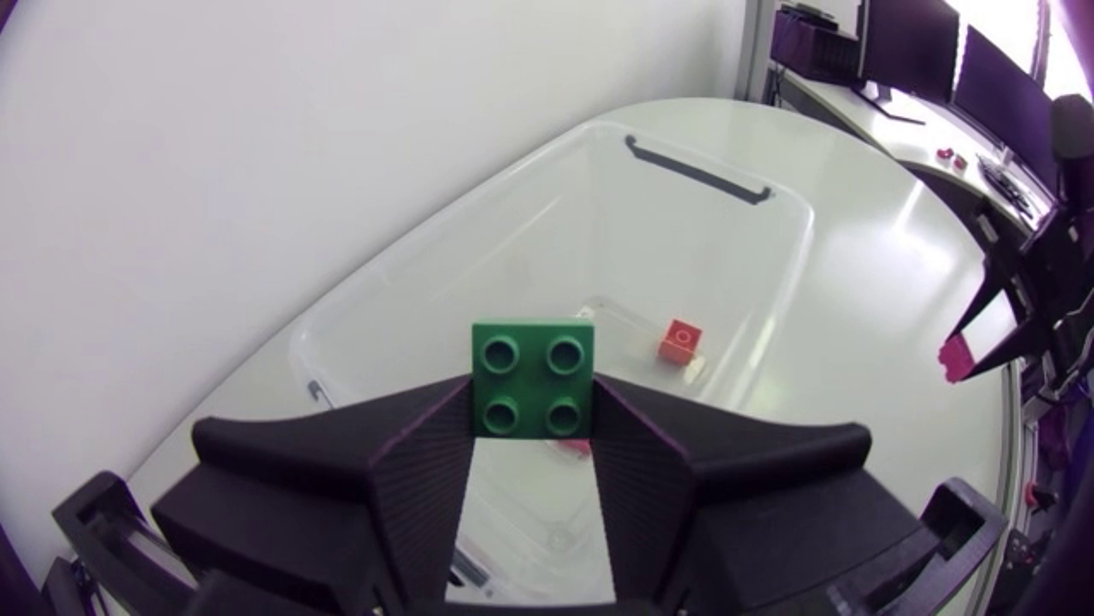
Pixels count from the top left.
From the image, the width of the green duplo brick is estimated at 32 mm.
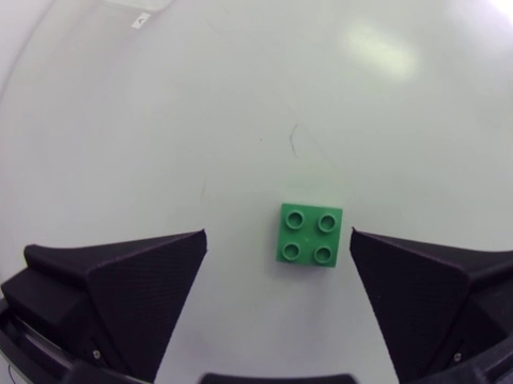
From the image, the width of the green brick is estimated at 32 mm.
